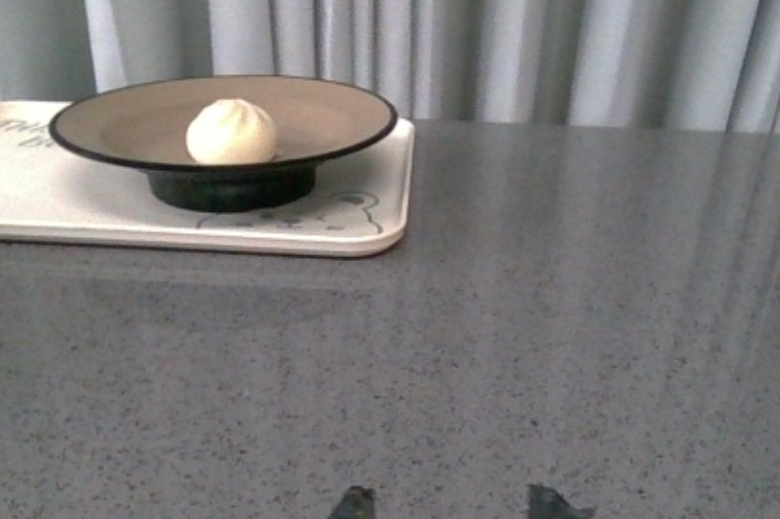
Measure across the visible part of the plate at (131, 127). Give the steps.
Physical size ≈ 18.4 cm
Edge pixels: (70, 150), (380, 138)
Size in the image = sqrt((380 - 70)^2 + (150 - 138)^2) = 310 px
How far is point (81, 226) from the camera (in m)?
0.44
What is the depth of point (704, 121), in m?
0.71
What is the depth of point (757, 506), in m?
0.27
